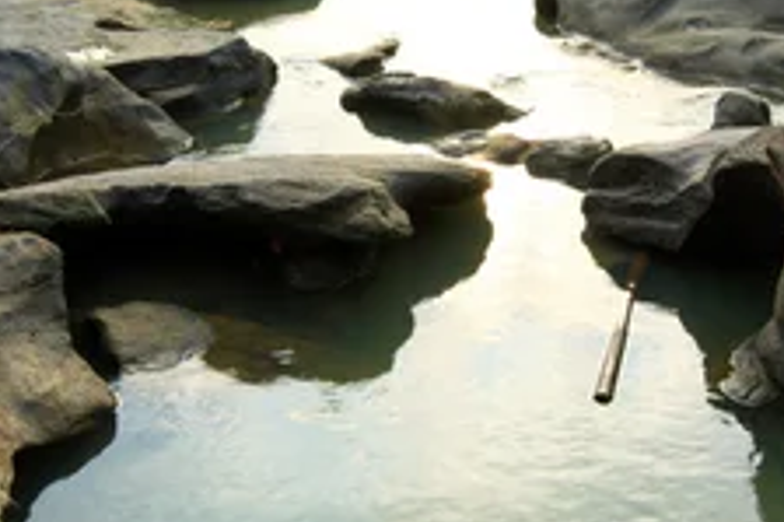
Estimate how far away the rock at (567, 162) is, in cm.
413.3
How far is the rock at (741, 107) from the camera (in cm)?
430.9
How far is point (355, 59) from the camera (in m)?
5.32
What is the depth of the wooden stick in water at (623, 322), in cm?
294.7
